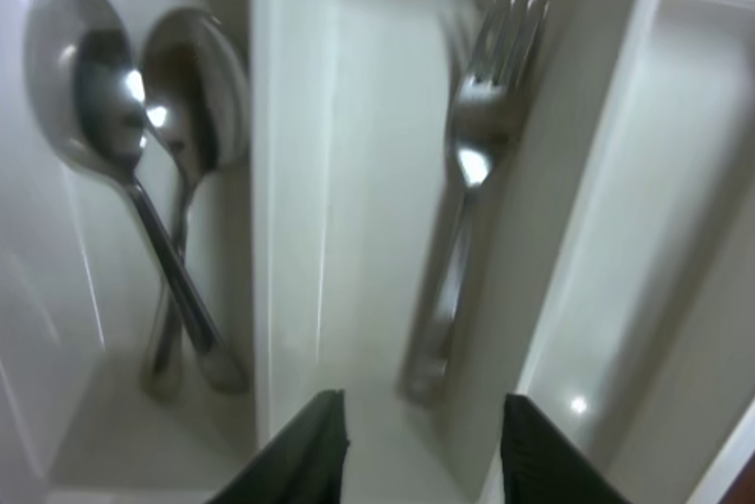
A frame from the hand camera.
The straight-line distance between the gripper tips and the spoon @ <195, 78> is 14.2 cm.
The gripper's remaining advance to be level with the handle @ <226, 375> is 12.3 cm.
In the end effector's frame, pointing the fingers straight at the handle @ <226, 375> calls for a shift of 9.8 cm to the left and 9.6 cm down.
